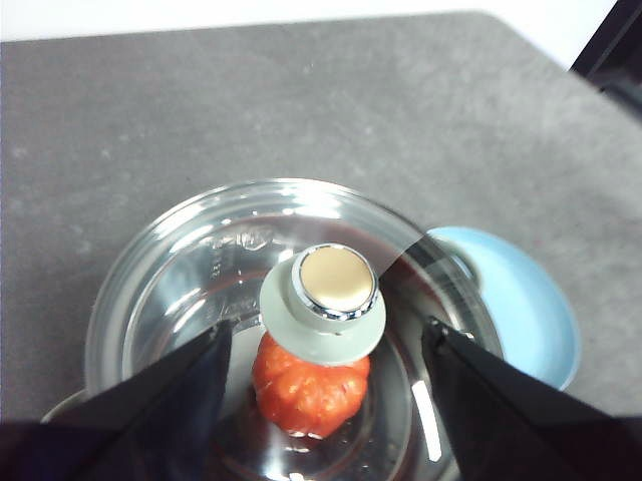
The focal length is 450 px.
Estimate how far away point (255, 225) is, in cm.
33.0
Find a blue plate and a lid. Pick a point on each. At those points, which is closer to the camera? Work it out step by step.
Blue plate: at (529, 310), depth ~ 49.4 cm
Lid: at (193, 271), depth ~ 31.1 cm
Depths: 31.1 < 49.4
Closer to the camera: lid
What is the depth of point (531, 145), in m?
0.700
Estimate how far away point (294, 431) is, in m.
0.286
